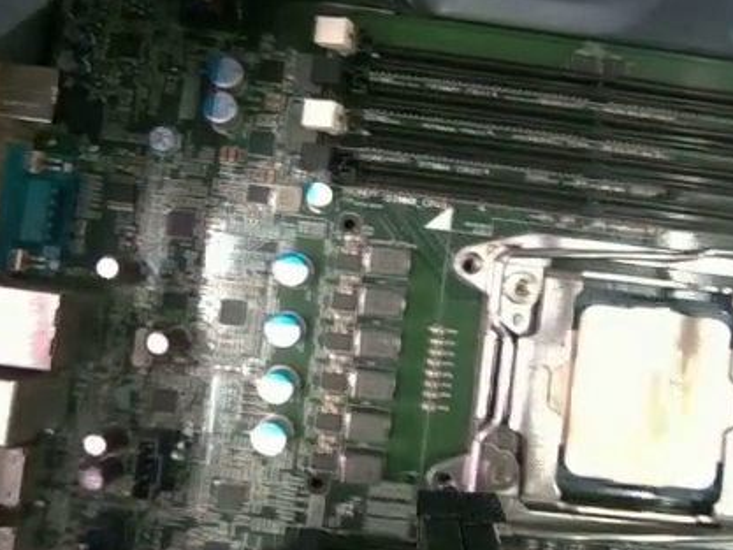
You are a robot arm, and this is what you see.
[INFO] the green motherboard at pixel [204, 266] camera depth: 18 centimeters
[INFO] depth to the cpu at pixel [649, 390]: 17 centimeters
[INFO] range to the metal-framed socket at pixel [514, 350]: 18 centimeters
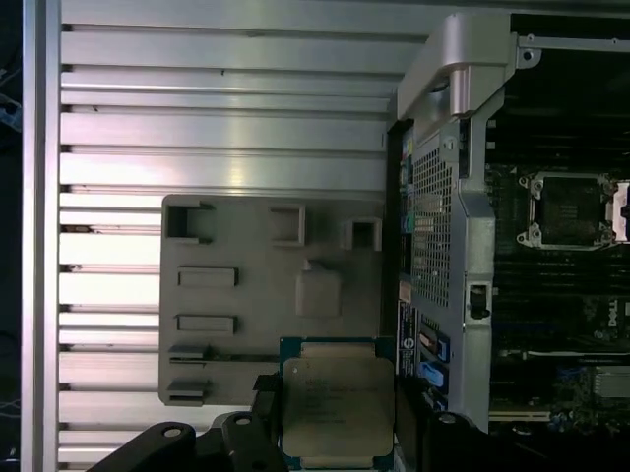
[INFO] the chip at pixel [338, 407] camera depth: 14 centimeters
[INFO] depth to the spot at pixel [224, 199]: 38 centimeters
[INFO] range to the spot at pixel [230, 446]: 9 centimeters
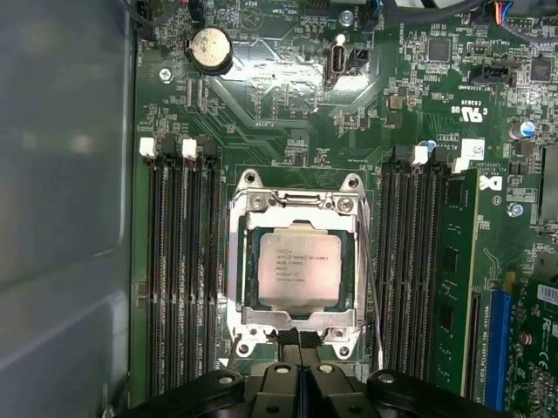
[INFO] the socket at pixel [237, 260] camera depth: 19 centimeters
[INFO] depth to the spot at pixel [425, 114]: 19 centimeters
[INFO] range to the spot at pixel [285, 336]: 16 centimeters
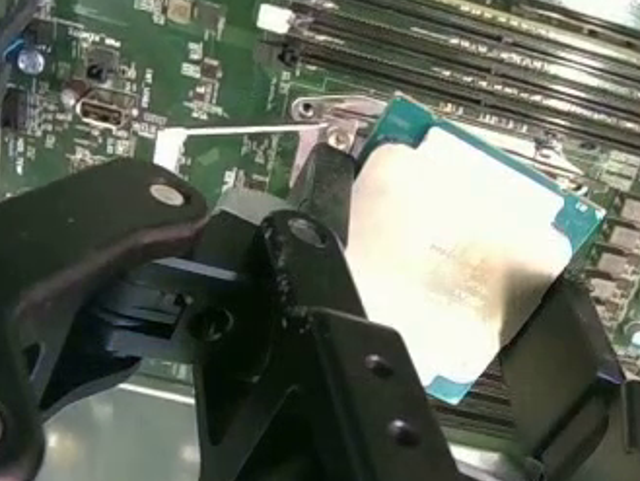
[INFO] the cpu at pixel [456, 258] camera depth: 14 centimeters
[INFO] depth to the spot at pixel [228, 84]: 26 centimeters
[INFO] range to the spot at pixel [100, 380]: 10 centimeters
